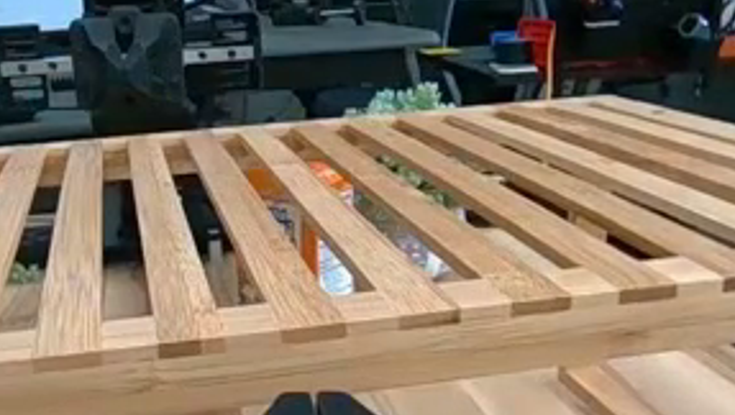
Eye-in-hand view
Q1. Say the depth of pixel (306, 67). (Unit: m)
A1. It's 1.165m away.

Q2. Compared to pixel (613, 275), how much farther from the lens is pixel (705, 101)? (Unit: m)
A2. Around 2.640m deeper.

Q3. quick q: pixel (669, 285) under 0.4m from the cam? Answer yes or no.
A3. Yes.

Q4. Compare the depth of pixel (142, 167) and pixel (21, 52). Which is farther?
A4. Farther: pixel (21, 52)

Q5. How far is pixel (718, 70) from where the picture was taken? (Unit: m)
A5. Approximately 2.775m.

Q6. what's the real distance pixel (705, 101) to pixel (669, 285)
(Unit: m)
A6. roughly 2.843m

Q7. Give me the direct distance from pixel (142, 167) to pixel (21, 52). (Unit: m)
A7. Straight line: 0.300m.

